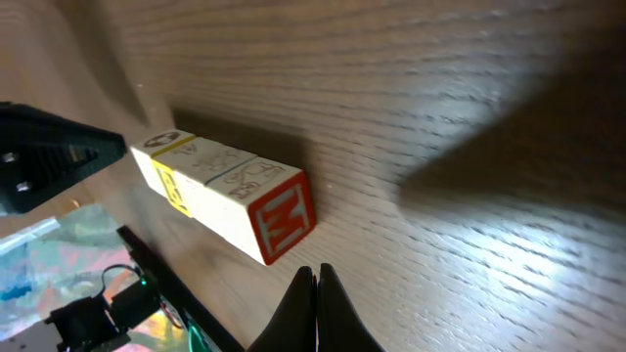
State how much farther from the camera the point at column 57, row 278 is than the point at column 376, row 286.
~794 mm
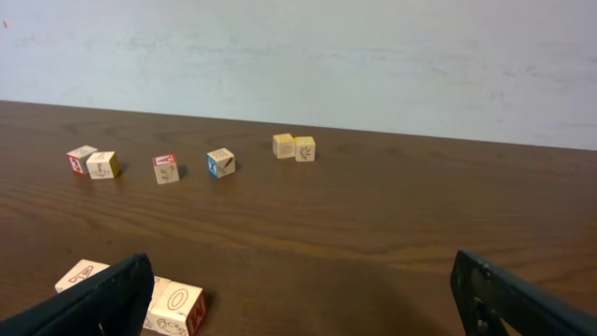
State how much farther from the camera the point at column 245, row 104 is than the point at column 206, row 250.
~276 mm
